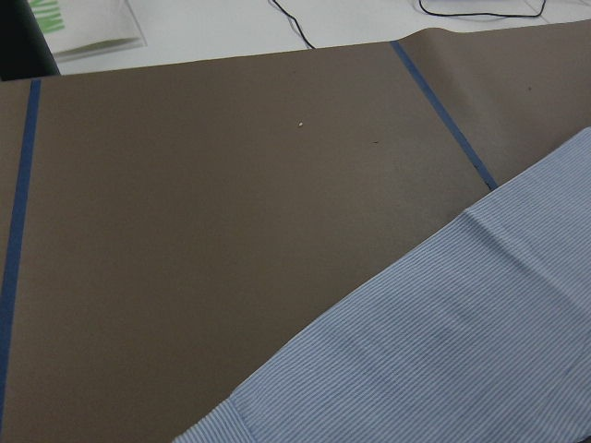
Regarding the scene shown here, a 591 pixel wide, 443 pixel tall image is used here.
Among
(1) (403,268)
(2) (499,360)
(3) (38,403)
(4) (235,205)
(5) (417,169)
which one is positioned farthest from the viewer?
(5) (417,169)

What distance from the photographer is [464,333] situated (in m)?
0.31

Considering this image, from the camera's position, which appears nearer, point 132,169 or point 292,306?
point 292,306

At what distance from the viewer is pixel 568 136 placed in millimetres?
440

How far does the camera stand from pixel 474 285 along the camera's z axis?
33.0 centimetres

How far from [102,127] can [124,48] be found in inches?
12.48

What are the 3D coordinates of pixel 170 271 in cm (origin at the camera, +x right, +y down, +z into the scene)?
(-9.4, 3.6, 32.2)

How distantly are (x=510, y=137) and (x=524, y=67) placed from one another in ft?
0.44

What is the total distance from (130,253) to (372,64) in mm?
338

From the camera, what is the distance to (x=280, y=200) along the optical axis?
0.37 meters

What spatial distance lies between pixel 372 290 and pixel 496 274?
0.334 ft

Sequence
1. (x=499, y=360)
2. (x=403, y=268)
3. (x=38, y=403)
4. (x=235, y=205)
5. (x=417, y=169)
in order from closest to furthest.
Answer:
(x=38, y=403)
(x=499, y=360)
(x=403, y=268)
(x=235, y=205)
(x=417, y=169)

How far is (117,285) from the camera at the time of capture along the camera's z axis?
0.31 metres

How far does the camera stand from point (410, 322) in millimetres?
309

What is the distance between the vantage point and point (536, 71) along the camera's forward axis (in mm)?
502

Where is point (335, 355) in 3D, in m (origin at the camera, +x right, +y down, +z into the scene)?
(0.027, 0.090, 0.292)

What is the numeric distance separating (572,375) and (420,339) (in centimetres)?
10.6

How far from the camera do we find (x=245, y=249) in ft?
1.10

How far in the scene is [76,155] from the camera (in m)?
0.38

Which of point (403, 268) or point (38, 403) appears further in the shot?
point (403, 268)

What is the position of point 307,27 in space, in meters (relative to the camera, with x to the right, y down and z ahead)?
(0.019, -0.331, 0.720)

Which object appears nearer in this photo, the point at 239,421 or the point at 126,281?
the point at 239,421
